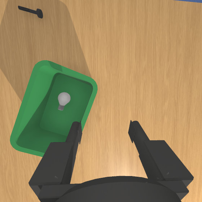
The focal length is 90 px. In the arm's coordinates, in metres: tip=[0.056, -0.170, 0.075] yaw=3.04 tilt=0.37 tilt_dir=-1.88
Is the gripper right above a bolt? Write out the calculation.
Bolt: at (30, 10)
Going straight down, the gripper lands at: (98, 110)
Error right in the image ~ -0.139 m
Error up in the image ~ 0.209 m
Image right, in the arm's axes = (cos(yaw), sin(yaw)) = (cos(3.04), sin(3.04)) = (-0.995, 0.101)
Image up, in the arm's axes = (-sin(yaw), cos(yaw)) = (-0.101, -0.995)
Move = error right * image right + error up * image up = -0.139 * (-0.995, 0.101) + 0.209 * (-0.101, -0.995) = (0.117, -0.222) m
Goal = tip + move = (0.056, -0.170) + (0.117, -0.222) = (0.173, -0.392) m
Length of the move = sqrt(0.117**2 + (-0.222)**2) = 0.251 m
Lined up (within 0.02 m)? 0.251 >= 0.02, so no
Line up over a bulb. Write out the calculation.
Bulb: at (63, 100)
Going straight down, the gripper lands at: (98, 110)
Error right in the image ~ -0.075 m
Error up in the image ~ 0.029 m
Image right, in the arm's axes = (cos(yaw), sin(yaw)) = (cos(3.04), sin(3.04)) = (-0.995, 0.101)
Image up, in the arm's axes = (-sin(yaw), cos(yaw)) = (-0.101, -0.995)
Move = error right * image right + error up * image up = -0.075 * (-0.995, 0.101) + 0.029 * (-0.101, -0.995) = (0.072, -0.036) m
Goal = tip + move = (0.056, -0.170) + (0.072, -0.036) = (0.128, -0.206) m
Length of the move = sqrt(0.072**2 + (-0.036)**2) = 0.080 m
Lined up before moving (within 0.02 m)? 0.080 >= 0.02, so no
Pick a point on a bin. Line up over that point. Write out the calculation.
Bin: at (44, 105)
Going straight down, the gripper lands at: (98, 110)
Error right in the image ~ -0.121 m
Error up in the image ~ 0.017 m
Image right, in the arm's axes = (cos(yaw), sin(yaw)) = (cos(3.04), sin(3.04)) = (-0.995, 0.101)
Image up, in the arm's axes = (-sin(yaw), cos(yaw)) = (-0.101, -0.995)
Move = error right * image right + error up * image up = -0.121 * (-0.995, 0.101) + 0.017 * (-0.101, -0.995) = (0.119, -0.029) m
Goal = tip + move = (0.056, -0.170) + (0.119, -0.029) = (0.175, -0.199) m
Length of the move = sqrt(0.119**2 + (-0.029)**2) = 0.122 m
Lined up before moving (within 0.02 m)? 0.122 >= 0.02, so no
